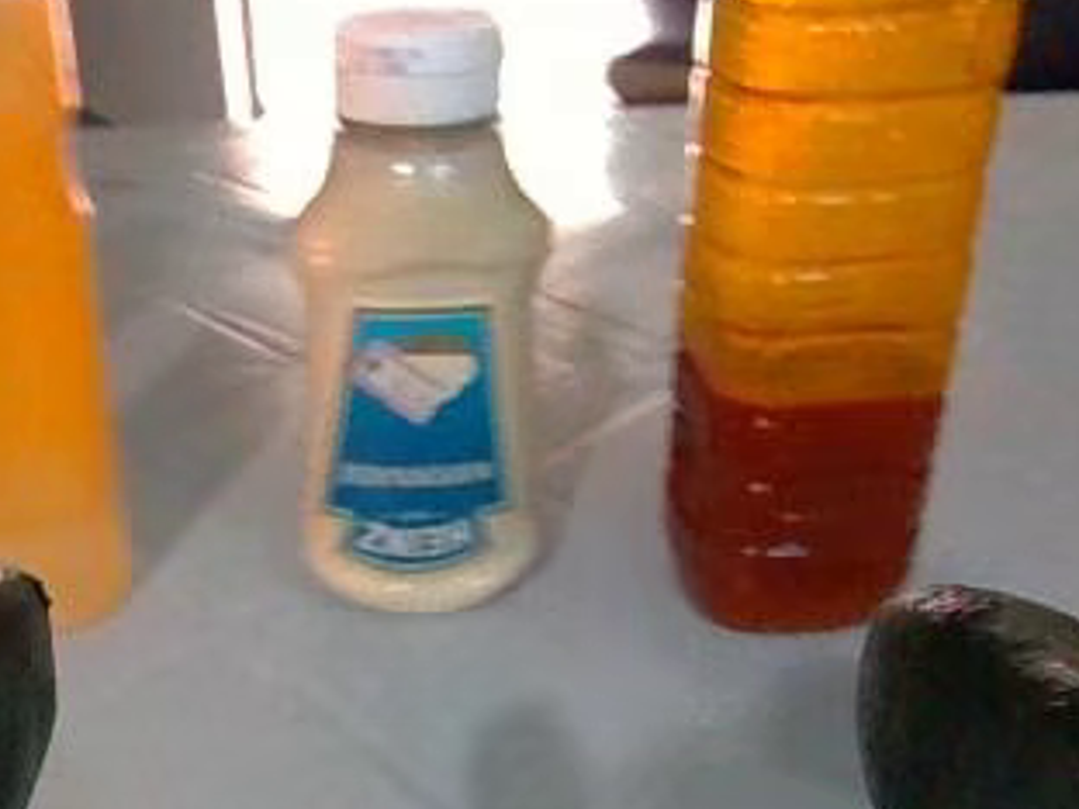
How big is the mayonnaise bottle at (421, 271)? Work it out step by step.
Actual size ≈ 13.8 cm
Edges: (421, 12), (421, 610)
Apparent size = 610 − 12 = 598 px
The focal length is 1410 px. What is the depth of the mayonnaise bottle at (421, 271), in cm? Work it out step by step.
Depth = focal length × actual size ÷ apparent size = 1410 × 13.8 ÷ 598 = 32.5 cm
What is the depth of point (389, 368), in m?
0.316
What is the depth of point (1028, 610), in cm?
8.7
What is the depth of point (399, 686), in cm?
33.3
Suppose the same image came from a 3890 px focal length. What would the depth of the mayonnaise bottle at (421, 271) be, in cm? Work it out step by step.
Depth = focal length × actual size ÷ apparent size = 3890 × 13.8 ÷ 598 = 89.8 cm
